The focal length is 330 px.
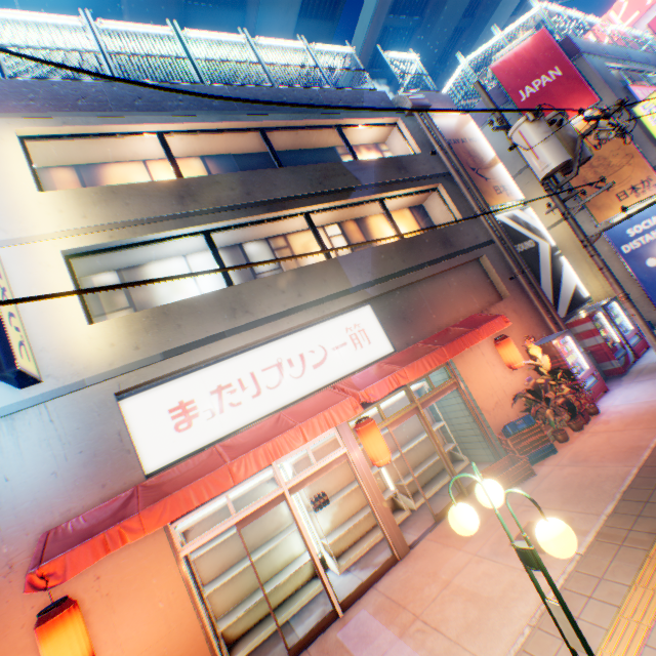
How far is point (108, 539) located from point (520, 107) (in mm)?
20464

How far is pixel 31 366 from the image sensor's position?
17.0 feet

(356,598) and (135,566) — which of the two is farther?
(356,598)

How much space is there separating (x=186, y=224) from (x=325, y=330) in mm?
4026

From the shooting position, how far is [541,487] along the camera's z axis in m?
6.76

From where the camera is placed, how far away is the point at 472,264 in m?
11.2

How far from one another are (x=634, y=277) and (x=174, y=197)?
17376mm

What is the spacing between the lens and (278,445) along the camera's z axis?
560cm

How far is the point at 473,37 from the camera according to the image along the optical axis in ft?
87.3

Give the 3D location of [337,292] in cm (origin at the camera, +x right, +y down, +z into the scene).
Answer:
(25, -90, 837)

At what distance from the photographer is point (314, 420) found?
235 inches

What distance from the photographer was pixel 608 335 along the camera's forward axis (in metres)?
11.0

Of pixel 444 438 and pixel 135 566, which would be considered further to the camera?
pixel 444 438

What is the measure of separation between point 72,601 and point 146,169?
907 centimetres

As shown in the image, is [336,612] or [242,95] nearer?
[336,612]

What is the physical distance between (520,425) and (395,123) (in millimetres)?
11162

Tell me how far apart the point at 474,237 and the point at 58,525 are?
1265 centimetres

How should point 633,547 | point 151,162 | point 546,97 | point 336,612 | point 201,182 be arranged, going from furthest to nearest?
point 546,97
point 151,162
point 201,182
point 336,612
point 633,547

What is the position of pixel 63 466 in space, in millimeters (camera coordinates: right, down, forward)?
(-4197, 2200, 5195)

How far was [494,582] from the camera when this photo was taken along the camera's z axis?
5035 mm

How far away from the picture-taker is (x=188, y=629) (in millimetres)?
5074

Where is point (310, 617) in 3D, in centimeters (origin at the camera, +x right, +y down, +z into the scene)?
(-35, 565, 639)

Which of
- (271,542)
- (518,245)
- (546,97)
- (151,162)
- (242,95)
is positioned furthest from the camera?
(546,97)
